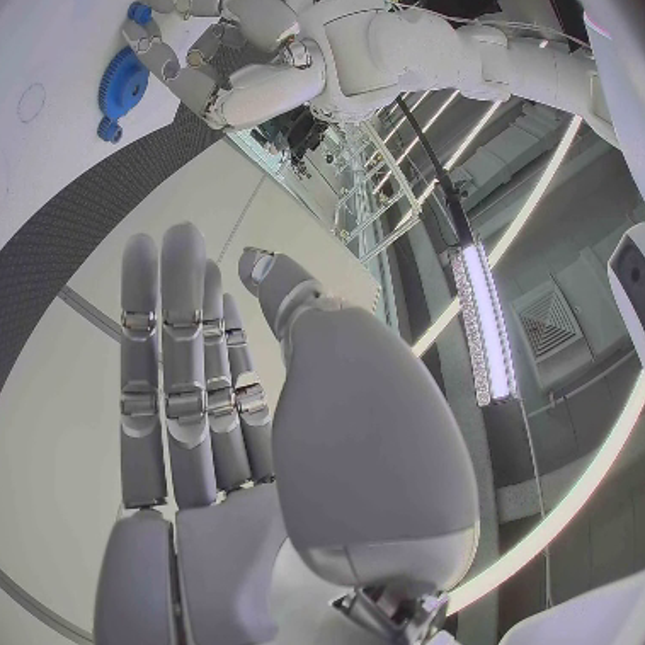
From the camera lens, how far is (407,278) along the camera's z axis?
101.70 inches

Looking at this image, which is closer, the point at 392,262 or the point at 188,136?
the point at 188,136

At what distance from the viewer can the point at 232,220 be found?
93.5 centimetres

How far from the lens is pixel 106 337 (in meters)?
0.54

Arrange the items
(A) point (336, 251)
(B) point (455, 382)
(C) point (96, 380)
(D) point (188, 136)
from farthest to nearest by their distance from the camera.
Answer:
(B) point (455, 382) → (A) point (336, 251) → (C) point (96, 380) → (D) point (188, 136)

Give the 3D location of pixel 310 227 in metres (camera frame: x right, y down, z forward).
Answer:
(-0.056, -0.398, 1.163)

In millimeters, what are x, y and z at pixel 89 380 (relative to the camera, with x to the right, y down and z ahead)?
(-754, 138, 487)

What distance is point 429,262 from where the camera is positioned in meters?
2.48

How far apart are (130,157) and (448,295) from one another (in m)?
2.58

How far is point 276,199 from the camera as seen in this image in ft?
3.51

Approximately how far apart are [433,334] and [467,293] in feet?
5.36

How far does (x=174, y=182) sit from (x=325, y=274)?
0.81 m

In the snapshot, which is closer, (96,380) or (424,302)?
(96,380)

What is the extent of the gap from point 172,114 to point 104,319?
61.9 cm

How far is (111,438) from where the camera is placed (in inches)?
20.51

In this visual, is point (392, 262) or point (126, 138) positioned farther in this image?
point (392, 262)

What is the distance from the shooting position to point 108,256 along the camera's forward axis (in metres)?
0.56

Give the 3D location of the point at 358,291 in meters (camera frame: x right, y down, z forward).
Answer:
(0.205, -0.140, 1.309)

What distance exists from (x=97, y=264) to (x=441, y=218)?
2980 mm

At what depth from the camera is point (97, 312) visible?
0.52 meters

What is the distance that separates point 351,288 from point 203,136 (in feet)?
3.20

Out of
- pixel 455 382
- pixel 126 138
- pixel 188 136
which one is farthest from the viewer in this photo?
pixel 455 382

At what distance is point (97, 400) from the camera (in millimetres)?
502
